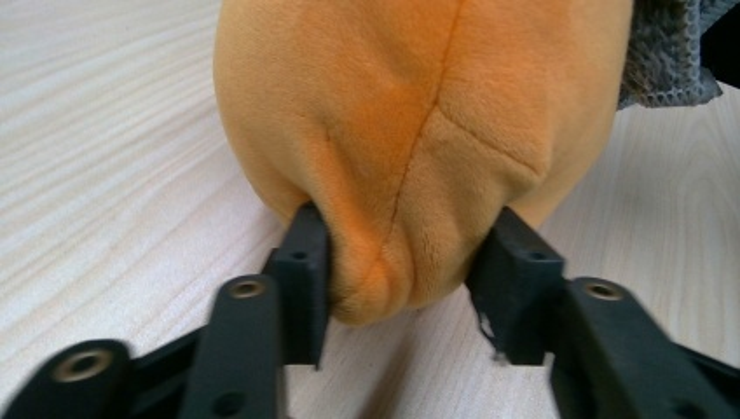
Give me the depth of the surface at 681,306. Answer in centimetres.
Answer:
15.4 centimetres
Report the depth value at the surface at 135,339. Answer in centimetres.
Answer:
11.1 centimetres
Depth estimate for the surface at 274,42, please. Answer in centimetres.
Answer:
7.3 centimetres
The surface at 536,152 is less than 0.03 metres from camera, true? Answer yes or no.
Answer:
no
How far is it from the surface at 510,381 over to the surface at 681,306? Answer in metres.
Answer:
0.090 metres
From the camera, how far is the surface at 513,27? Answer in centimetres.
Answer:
7.5 centimetres
